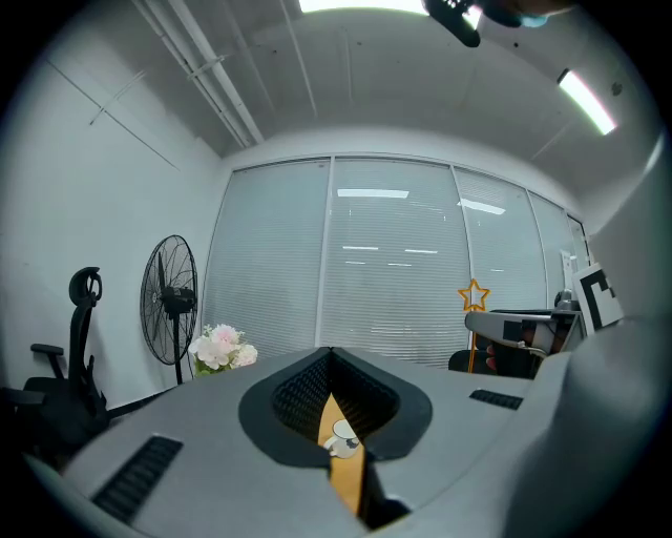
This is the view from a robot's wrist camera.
How far is the point at (x=216, y=188) from me, looking through this camera in meters?
Answer: 1.40 m or so.
Guess how far the point at (x=261, y=308) is from the lens. Give it in meters.
Answer: Around 1.13 m.
Say whether the point at (x=233, y=164) sits closer to the lens than the point at (x=450, y=294) does. Yes or no?
Answer: no
Which of the point at (x=266, y=151) and the point at (x=292, y=228) is at the front, depth-wise?
Answer: It looks like the point at (x=292, y=228) is nearer.
In this picture, how far from the camera is the point at (x=264, y=172) in meters?
Answer: Somewhere near 1.38 m.
What's the length of the vector from the point at (x=292, y=228) to the point at (x=450, y=294) in meters?
Answer: That's roughly 1.31 m.
Next, the distance between the point at (x=266, y=151) and the point at (x=264, y=172). Give it in meters.
Answer: Around 0.31 m.
